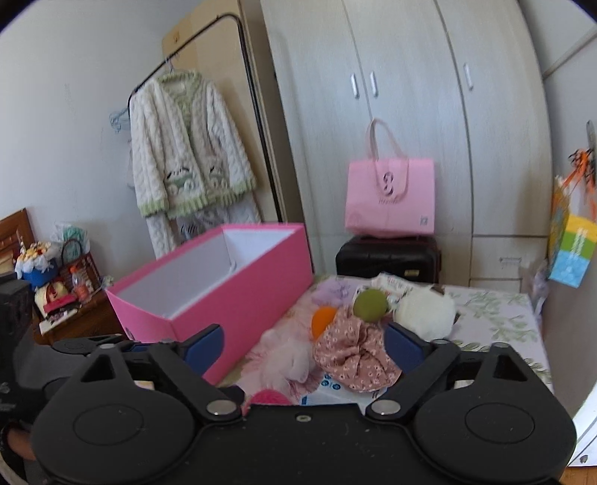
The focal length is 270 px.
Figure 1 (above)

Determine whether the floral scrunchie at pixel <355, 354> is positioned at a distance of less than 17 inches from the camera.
Yes.
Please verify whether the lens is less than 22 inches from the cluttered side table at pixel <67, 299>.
No.
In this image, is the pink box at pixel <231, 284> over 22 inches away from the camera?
No.
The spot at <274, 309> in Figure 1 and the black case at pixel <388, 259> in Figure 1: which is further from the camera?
The black case at pixel <388, 259> in Figure 1.
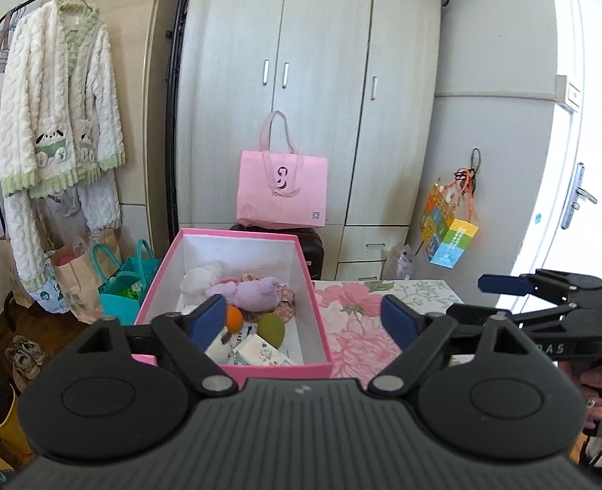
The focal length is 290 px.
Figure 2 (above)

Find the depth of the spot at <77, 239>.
36.7 inches.
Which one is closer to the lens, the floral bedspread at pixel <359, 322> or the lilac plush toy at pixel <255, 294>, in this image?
The lilac plush toy.
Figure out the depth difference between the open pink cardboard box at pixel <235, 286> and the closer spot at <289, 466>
14.1 inches.
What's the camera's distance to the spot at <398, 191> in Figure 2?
49.2 inches.
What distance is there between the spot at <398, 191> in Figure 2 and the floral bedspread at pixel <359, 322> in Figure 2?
36.0 inches.
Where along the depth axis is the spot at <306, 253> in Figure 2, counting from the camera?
40.1 inches.
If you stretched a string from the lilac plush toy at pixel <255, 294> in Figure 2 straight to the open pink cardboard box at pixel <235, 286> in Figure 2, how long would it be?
1.2 inches.
